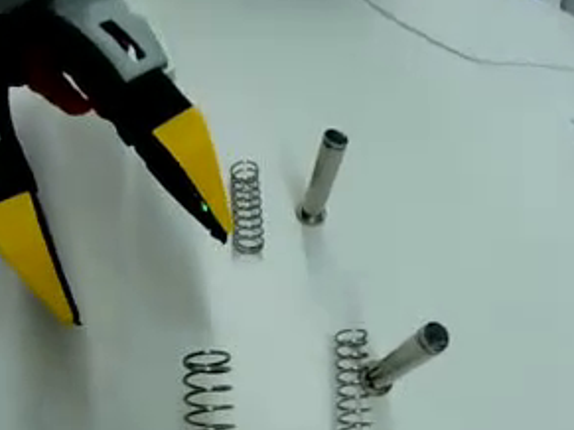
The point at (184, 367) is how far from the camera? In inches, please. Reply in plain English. About 6.6 inches.
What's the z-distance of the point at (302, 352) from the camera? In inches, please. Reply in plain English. Maybe 7.2 inches.
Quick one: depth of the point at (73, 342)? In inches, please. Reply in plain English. I'd say 6.5 inches.
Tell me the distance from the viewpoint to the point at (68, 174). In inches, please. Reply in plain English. The point at (68, 174) sits about 8.7 inches away.
